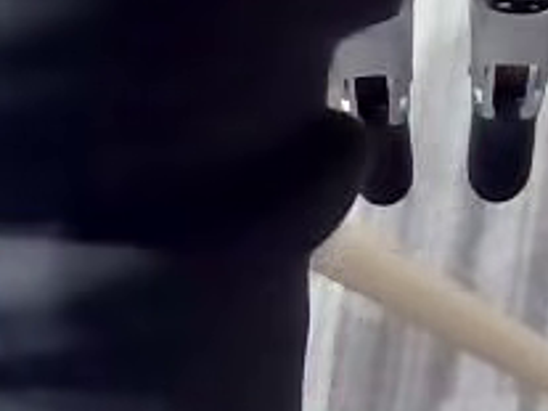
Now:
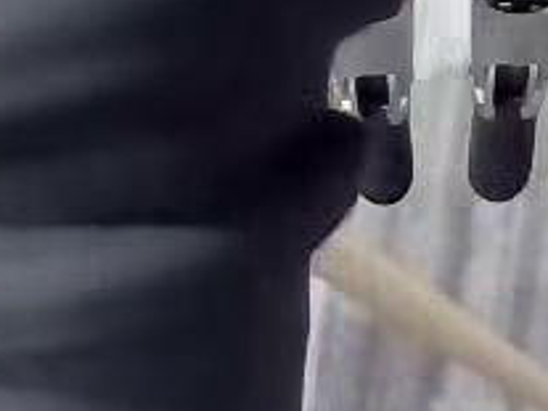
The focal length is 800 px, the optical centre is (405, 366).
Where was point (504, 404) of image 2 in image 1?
[518, 396]
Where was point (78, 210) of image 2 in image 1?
on the gripper
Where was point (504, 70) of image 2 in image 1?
on the gripper
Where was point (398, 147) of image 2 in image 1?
on the gripper
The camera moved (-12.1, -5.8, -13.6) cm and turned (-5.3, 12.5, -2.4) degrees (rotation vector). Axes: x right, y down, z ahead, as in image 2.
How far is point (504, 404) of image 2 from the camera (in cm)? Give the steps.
Match in image 1: (518, 396)
Lens distortion: small
Corrected for the turn = (518, 396) rotated by (5.3, -12.5, 2.4) degrees = (343, 323)
Disparity in x = 343 − 504 = -161 px
Pixels from centre = 343 − 405 = -62 px
Depth = (focal length × move right − pixels from centre × move ahead) / disparity = (800 × (-12.1) − (-62) × (-13.6)) / (-161) = (-9680 − 843.2) / (-161) = -10523.2 / (-161) = 65.4 cm
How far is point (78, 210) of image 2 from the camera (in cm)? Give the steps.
Match in image 1: it moves with the camera, so can't triangulate
Depth ≈ 4.7 cm
